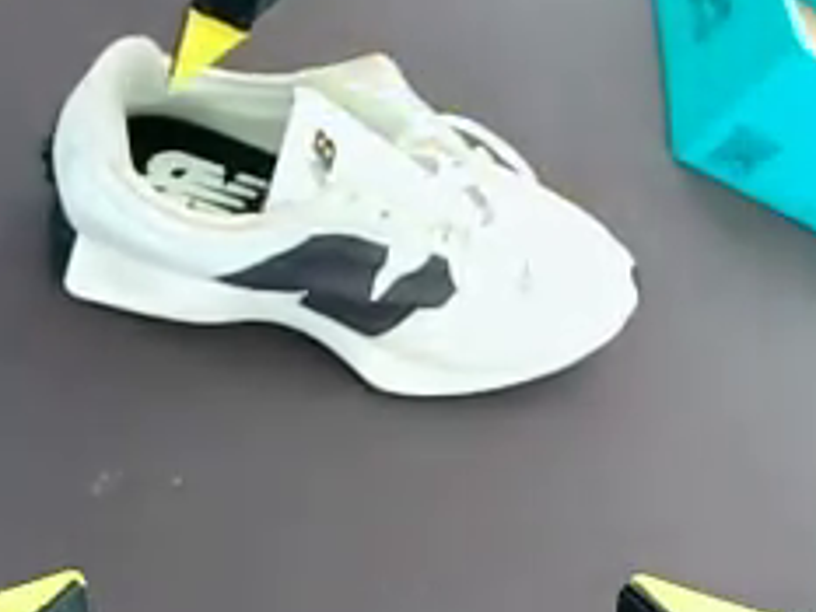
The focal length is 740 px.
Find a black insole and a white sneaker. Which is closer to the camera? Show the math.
Black insole: at (218, 176), depth ≈ 33.0 cm
White sneaker: at (320, 204), depth ≈ 27.5 cm
Compare the depths: 27.5 < 33.0
Closer to the camera: white sneaker
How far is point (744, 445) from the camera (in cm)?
41.4
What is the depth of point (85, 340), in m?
0.325
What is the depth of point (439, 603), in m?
0.327
